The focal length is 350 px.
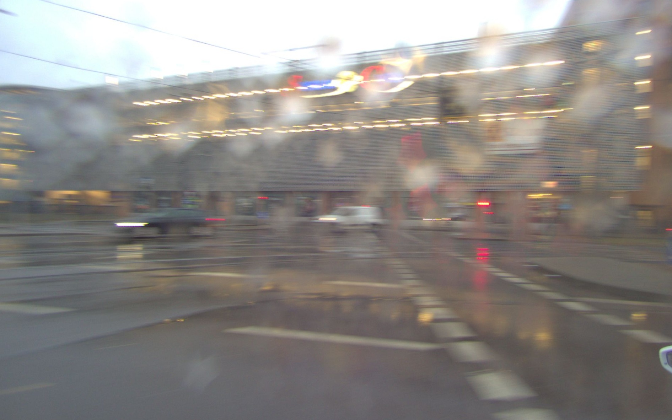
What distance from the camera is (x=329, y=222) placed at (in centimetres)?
2447

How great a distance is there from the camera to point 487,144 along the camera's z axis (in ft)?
144

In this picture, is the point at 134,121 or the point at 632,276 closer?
the point at 632,276

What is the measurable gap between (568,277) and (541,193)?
14880 mm

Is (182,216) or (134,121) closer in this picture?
(182,216)

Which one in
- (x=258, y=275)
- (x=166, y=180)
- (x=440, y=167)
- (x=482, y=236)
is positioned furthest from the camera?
(x=166, y=180)

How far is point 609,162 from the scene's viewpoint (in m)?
39.9

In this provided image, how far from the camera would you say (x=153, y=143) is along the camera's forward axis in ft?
202

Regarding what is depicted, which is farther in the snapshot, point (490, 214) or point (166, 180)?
point (166, 180)

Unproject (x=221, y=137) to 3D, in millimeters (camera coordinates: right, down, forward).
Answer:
(-18553, -11280, 56789)

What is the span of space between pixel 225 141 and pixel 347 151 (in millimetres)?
20565

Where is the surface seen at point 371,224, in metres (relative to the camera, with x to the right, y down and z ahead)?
(2.58, 0.98, 25.61)

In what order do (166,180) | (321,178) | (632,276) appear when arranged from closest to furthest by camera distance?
1. (632,276)
2. (321,178)
3. (166,180)

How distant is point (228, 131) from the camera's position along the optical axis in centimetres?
5631

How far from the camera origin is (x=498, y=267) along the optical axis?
8.95 m

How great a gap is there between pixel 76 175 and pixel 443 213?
225 ft

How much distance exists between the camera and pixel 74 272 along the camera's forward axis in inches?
278

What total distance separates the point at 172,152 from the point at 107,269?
190 feet

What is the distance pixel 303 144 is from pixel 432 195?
20.1m

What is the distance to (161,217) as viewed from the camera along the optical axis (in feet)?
55.7

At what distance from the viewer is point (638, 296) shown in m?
7.12

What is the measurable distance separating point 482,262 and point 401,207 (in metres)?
38.6

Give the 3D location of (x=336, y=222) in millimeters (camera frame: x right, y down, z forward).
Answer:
(18, 824, 24328)
